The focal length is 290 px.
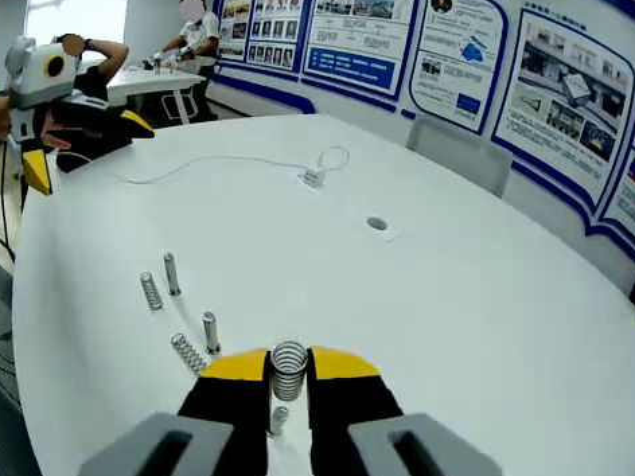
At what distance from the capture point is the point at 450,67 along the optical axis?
1.662 meters

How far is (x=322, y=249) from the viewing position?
42.9cm

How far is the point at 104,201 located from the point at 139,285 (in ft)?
0.782

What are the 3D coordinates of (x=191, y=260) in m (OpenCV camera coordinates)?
(-0.167, 0.032, 0.353)

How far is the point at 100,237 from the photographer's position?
33.7 cm

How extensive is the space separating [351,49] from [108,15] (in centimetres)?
370.7

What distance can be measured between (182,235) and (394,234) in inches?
14.18

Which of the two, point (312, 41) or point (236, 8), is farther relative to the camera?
point (236, 8)

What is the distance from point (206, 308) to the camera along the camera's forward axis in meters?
0.299

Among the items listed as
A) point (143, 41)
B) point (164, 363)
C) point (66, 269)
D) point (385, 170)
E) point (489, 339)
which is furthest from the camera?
point (143, 41)

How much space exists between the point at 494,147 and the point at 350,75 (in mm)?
1856

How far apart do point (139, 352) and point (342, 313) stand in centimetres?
23.5

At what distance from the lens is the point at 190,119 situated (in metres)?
2.226

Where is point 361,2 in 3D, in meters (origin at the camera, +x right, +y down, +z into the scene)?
(0.455, -2.089, 1.870)

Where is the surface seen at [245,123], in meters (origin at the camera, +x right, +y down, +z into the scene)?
(-0.248, -0.401, 0.909)

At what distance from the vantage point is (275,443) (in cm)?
19.7

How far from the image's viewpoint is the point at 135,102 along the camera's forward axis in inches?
83.66

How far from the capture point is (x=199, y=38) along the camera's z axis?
6.701 feet

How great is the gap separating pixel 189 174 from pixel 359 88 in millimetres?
2233

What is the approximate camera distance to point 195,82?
6.161ft

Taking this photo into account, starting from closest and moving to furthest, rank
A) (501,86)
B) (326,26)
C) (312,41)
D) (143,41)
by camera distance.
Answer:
(501,86) < (326,26) < (312,41) < (143,41)

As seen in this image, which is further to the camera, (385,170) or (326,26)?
(326,26)
